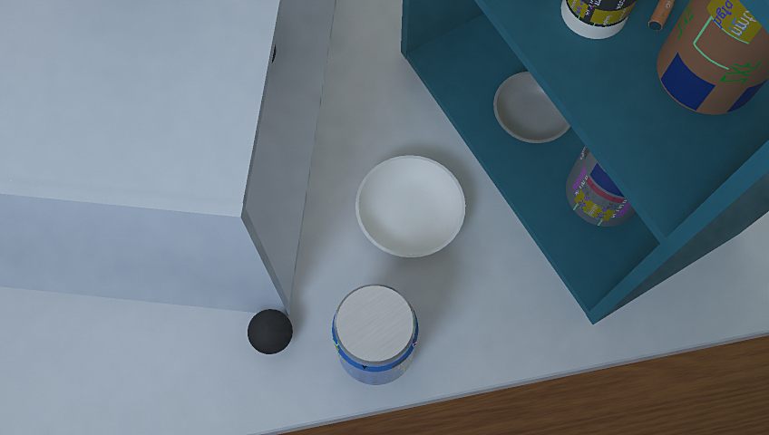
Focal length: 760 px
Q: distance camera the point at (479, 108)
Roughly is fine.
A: Its depth is about 768 mm.
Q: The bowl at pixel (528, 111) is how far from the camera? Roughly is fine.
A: The depth is 763 mm.
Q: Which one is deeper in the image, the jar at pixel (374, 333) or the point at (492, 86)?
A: The point at (492, 86).
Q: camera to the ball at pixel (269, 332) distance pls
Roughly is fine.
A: That's 658 mm.
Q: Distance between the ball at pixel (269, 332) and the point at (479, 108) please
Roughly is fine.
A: About 305 mm, straight-line.
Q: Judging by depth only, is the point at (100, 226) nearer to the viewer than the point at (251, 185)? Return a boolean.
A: true
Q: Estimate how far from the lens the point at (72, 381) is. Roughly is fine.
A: Looks like 682 mm.
